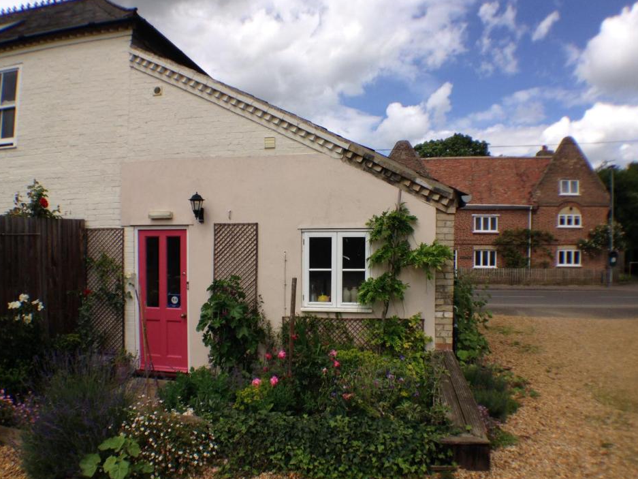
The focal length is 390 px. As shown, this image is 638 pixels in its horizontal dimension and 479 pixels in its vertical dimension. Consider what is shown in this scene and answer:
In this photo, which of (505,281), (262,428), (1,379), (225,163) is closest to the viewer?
(262,428)

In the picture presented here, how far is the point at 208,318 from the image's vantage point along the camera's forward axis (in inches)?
249

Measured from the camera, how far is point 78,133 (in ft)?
25.8

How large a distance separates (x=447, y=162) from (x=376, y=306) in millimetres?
27130

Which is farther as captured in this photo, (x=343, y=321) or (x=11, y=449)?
(x=343, y=321)

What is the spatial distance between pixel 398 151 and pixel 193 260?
1356cm

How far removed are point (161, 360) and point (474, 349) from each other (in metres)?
5.82

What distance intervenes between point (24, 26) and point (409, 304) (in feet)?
32.8

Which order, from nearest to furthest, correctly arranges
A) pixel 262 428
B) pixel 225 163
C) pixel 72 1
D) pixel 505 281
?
1. pixel 262 428
2. pixel 225 163
3. pixel 72 1
4. pixel 505 281

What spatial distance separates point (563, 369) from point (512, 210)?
920 inches

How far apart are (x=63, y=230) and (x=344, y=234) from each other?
16.8 feet

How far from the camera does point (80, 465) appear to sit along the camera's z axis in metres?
3.85

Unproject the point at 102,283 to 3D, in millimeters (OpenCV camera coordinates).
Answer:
(-4096, 841, 7519)

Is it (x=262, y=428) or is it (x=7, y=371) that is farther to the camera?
(x=7, y=371)

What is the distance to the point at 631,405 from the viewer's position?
19.0 ft

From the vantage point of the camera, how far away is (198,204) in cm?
707

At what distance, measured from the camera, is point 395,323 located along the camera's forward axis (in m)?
6.48

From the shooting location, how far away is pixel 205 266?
7.13 metres

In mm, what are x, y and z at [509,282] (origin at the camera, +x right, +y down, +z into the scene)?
(13307, 2994, 26960)

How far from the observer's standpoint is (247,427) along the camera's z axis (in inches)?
167

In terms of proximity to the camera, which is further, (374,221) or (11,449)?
(374,221)

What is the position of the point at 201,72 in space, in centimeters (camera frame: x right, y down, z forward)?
(-302, -428, 1023)

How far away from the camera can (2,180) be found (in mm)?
8384
